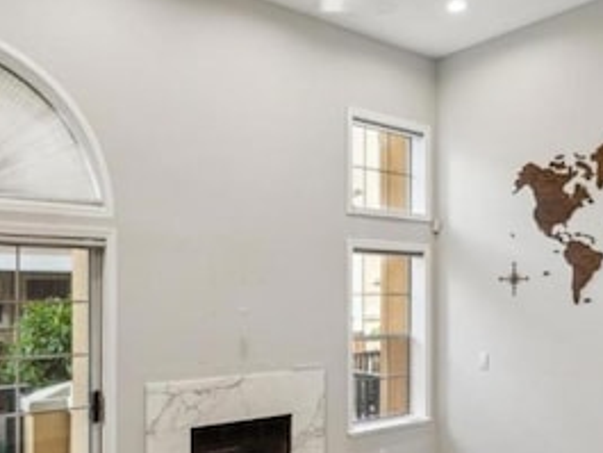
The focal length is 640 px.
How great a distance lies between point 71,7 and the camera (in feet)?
12.9

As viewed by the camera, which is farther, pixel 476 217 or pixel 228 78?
pixel 476 217

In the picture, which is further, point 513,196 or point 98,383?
point 513,196

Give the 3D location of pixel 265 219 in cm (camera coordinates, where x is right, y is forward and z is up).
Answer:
(-27, 467, 2)

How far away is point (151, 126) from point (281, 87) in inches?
45.6

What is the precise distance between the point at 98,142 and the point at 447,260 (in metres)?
3.25

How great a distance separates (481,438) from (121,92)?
12.9 ft

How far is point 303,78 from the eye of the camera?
16.6 feet

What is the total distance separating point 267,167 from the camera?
473cm

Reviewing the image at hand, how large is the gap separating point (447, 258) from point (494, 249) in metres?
0.49

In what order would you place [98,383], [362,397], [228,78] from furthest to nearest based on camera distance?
1. [362,397]
2. [228,78]
3. [98,383]

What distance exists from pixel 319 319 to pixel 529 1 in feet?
9.13

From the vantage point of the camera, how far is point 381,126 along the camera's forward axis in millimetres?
5650

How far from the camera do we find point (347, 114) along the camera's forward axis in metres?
5.29

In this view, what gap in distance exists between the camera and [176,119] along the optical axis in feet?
14.1

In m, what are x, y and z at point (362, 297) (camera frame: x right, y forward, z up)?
(0.52, 5.52, -0.64)

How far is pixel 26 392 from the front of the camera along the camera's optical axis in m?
3.54

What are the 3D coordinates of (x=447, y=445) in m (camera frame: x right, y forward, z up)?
(1.31, 5.56, -1.99)

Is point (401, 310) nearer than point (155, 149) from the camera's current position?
No

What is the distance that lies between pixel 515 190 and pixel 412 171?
0.99 m

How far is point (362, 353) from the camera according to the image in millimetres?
5480

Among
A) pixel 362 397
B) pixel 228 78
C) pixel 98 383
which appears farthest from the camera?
pixel 362 397

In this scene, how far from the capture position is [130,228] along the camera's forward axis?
13.0 feet
